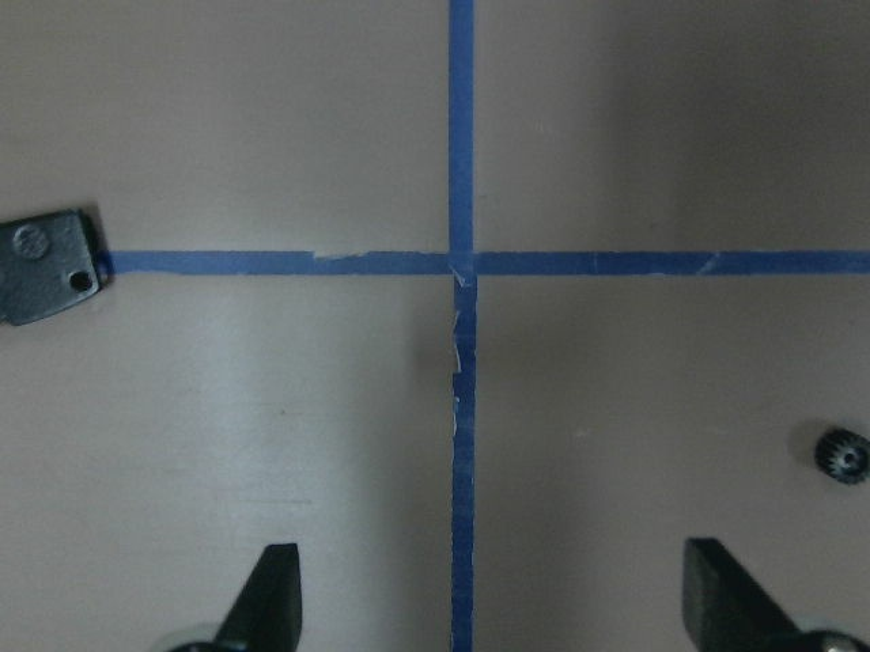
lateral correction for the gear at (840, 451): right
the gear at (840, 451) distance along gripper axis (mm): 113
